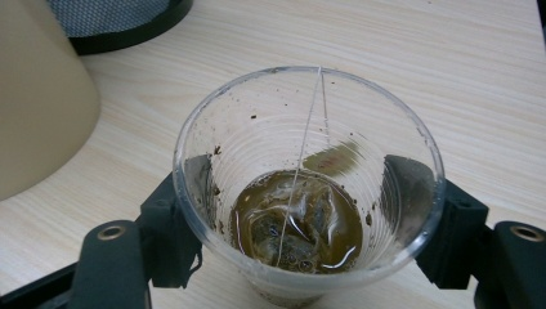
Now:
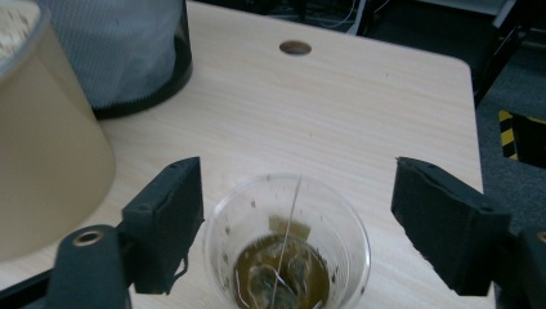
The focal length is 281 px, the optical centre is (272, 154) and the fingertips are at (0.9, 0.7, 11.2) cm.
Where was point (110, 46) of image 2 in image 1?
out of view
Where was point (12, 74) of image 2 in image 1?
out of view
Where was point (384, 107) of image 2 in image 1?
[427, 38]
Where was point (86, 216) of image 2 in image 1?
[67, 160]
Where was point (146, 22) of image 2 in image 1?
out of view
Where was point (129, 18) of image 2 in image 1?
out of view
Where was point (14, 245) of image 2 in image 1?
out of view
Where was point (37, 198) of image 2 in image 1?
out of view
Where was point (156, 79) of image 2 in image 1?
[149, 8]
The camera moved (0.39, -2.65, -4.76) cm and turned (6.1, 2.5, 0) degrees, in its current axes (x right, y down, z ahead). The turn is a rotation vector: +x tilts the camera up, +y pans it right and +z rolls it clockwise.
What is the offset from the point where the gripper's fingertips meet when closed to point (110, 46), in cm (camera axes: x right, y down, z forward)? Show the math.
Match in image 1: out of view, so can't triangulate
Estimated depth ≈ 25.7 cm
Right of the camera ≈ -15.0 cm
Down from the camera ≈ -9.9 cm
Offset = (right, down, depth) − fingertips = (-15.0, -9.9, 25.7) − (0.9, 0.7, 11.2) = (-15.9, -10.6, 14.5) cm
Between the fingers? no
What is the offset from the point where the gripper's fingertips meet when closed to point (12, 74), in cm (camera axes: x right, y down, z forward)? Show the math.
Match in image 1: out of view, so can't triangulate
Estimated depth ≈ 14.0 cm
Right of the camera = (x − centre x) × depth / focal length = (12 − 272) × 14.0 / 281 = -13.0 cm
Down from the camera = (y − centre y) × depth / focal length = (74 − 154) × 14.0 / 281 = -4.0 cm
Offset = (right, down, depth) − fingertips = (-13.0, -4.0, 14.0) − (0.9, 0.7, 11.2) = (-13.9, -4.7, 2.8) cm
Between the fingers? no
